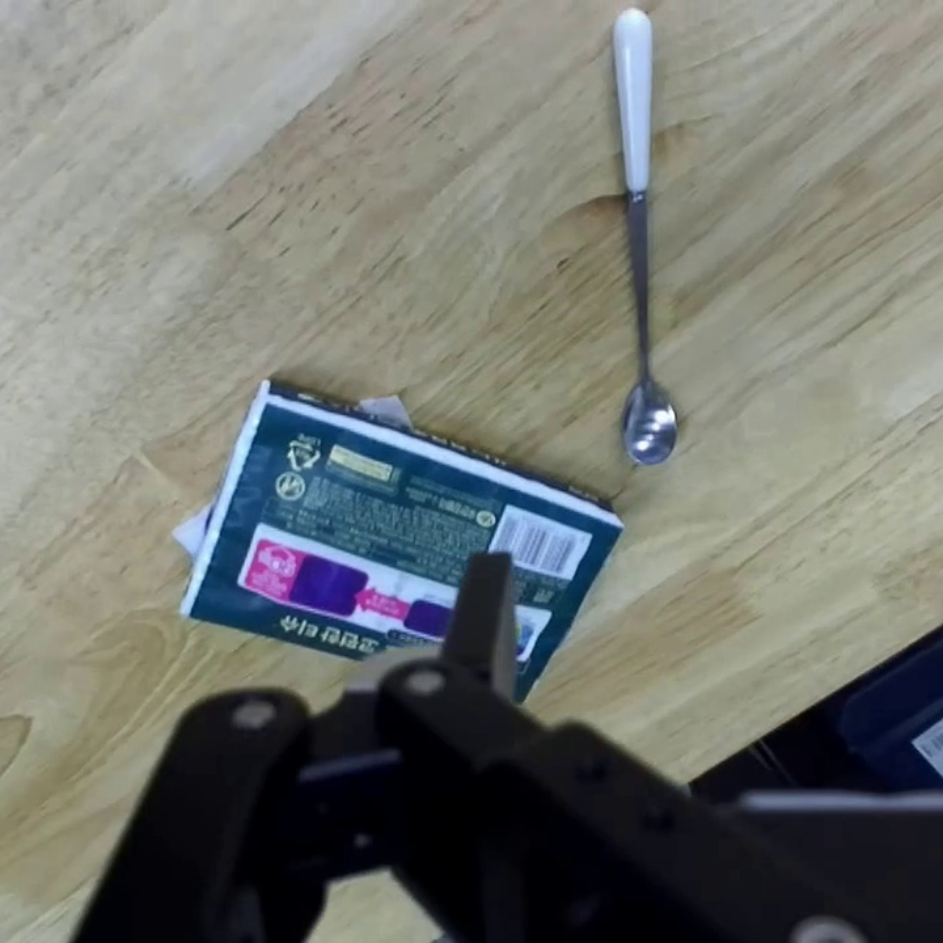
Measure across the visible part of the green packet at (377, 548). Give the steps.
Physical size ≈ 15.8 cm
Endpoints: (221, 494), (573, 616)
Size in pixels = √((573 − 221)² + (616 − 494)²) = 373 px
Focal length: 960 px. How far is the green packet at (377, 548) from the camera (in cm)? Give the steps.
Depth = focal length × physical size ÷ size in pixels = 960 × 15.8 ÷ 373 = 40.7 cm
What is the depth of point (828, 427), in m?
0.429
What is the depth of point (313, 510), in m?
0.386
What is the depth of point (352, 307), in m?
0.377
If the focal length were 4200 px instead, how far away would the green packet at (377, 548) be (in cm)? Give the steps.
Depth = focal length × physical size ÷ size in pixels = 4200 × 15.8 ÷ 373 = 177.9 cm
